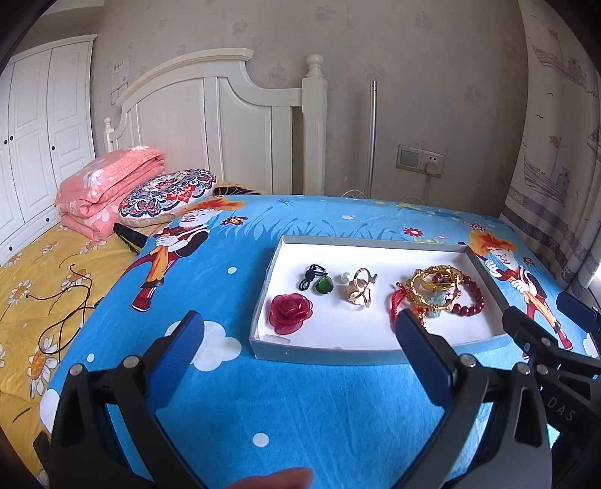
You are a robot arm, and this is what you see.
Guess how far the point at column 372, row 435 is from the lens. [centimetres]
13.2 centimetres
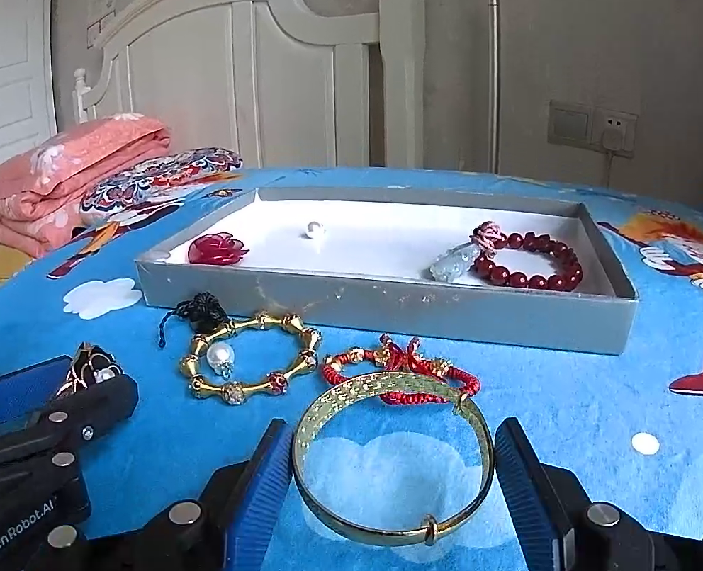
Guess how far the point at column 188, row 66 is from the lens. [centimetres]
112.6 centimetres
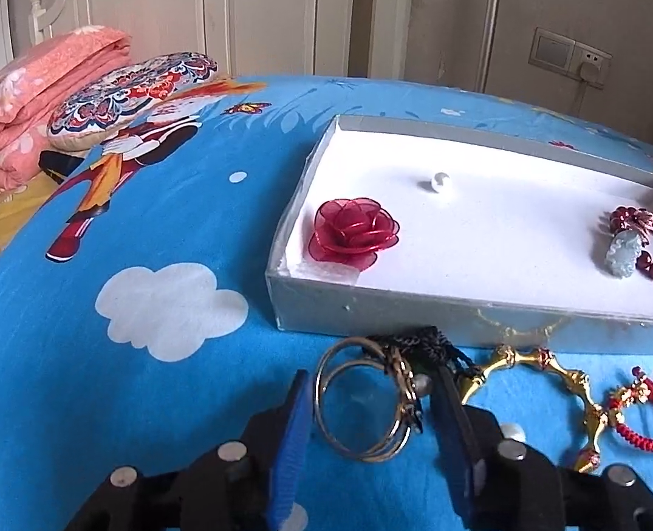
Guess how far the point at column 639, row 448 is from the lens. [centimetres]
9.8 centimetres
